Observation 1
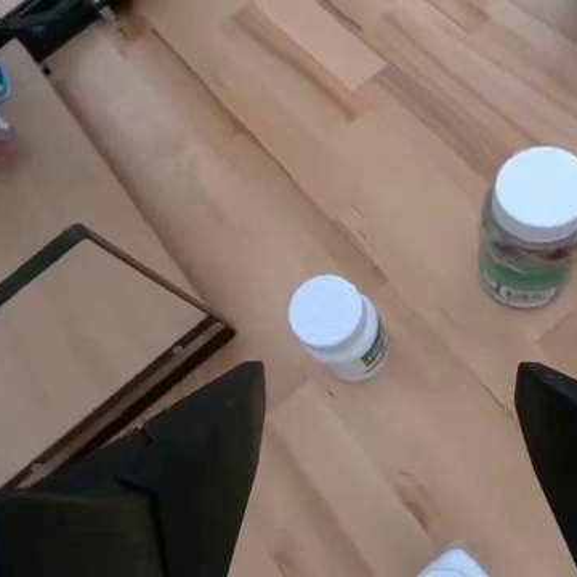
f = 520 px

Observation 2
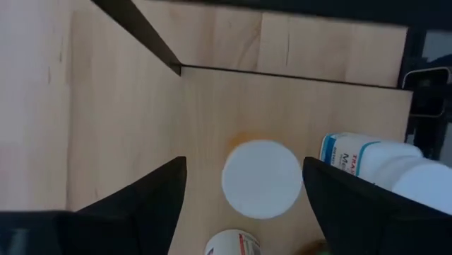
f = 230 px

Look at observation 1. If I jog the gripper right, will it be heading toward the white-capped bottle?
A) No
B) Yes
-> A
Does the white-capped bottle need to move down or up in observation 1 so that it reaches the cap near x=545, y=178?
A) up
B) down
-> A
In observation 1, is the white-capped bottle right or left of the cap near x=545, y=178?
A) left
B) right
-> A
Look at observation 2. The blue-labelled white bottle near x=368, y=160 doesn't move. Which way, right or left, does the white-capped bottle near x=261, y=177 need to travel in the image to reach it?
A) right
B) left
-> A
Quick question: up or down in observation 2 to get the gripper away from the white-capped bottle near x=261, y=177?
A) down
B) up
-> B
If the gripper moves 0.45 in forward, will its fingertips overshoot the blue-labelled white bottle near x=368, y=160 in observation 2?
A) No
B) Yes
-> A
